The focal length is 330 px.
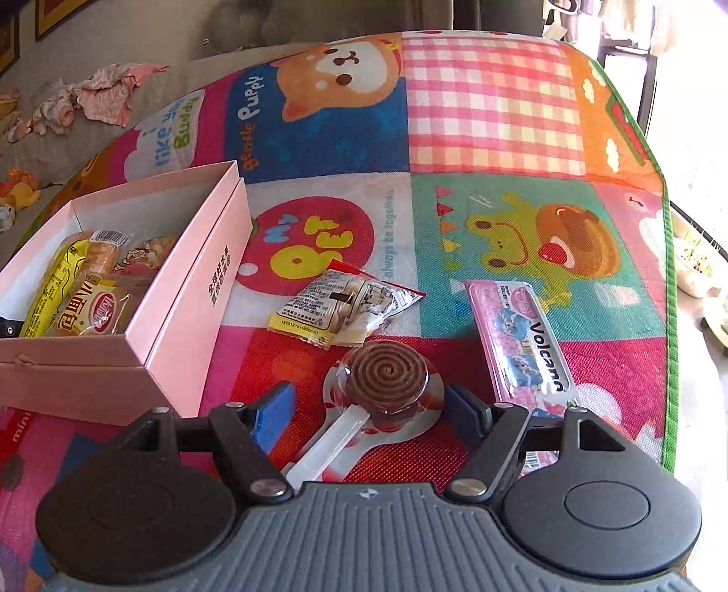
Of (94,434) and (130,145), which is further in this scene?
(130,145)

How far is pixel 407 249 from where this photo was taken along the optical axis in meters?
0.256

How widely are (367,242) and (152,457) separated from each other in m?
0.228

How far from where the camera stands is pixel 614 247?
237 mm

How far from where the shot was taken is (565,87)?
27.2 centimetres

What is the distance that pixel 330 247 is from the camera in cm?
26.1

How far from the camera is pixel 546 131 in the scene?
28.7 centimetres

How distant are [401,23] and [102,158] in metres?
0.678

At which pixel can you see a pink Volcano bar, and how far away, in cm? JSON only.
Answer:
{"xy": [523, 337], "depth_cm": 16.1}

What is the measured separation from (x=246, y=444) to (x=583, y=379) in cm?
17.9

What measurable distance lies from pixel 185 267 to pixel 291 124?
0.748 feet

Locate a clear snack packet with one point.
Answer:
[345,304]

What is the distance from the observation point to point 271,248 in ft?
0.864

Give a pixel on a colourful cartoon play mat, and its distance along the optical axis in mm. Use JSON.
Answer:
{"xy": [491, 114], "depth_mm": 288}

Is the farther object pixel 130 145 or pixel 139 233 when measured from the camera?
pixel 130 145

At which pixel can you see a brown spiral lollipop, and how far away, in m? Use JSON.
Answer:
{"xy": [386, 378], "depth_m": 0.156}

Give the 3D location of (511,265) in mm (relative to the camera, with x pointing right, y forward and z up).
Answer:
(107, 238, 32)

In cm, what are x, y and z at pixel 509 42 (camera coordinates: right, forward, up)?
(16.2, 27.6, 30.5)

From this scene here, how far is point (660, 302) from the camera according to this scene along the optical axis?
199 millimetres

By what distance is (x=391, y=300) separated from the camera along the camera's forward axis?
185 mm

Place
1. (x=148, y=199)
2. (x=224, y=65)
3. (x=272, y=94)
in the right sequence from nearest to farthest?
(x=148, y=199)
(x=272, y=94)
(x=224, y=65)
